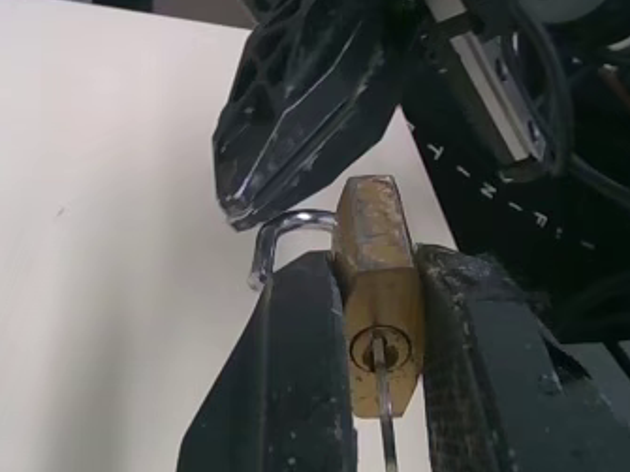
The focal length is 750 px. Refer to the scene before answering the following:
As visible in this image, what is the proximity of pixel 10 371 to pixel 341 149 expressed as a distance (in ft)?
0.564

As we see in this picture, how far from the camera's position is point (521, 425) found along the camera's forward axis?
0.208ft

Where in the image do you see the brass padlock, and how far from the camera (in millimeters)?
(377, 286), 94 millimeters

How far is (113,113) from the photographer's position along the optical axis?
1.351 ft

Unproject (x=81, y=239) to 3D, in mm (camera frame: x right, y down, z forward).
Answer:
(-100, 2, 318)

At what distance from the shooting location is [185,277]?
31.5cm

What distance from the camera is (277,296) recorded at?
85 millimetres

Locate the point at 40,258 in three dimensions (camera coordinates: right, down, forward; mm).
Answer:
(-112, 9, 303)

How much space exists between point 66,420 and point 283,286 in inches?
7.32

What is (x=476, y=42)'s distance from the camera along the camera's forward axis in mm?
153

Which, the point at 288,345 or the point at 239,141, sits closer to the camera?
the point at 288,345

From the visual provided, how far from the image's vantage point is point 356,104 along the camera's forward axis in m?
0.142

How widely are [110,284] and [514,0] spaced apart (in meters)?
0.205

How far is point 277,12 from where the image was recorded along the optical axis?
149mm

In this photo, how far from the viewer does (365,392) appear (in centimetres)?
9.9

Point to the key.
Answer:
[390, 437]

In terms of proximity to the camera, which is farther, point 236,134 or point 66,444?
point 66,444

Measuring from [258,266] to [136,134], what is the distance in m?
0.123

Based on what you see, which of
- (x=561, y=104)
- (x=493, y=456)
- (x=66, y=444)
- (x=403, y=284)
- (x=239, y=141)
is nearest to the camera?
(x=493, y=456)
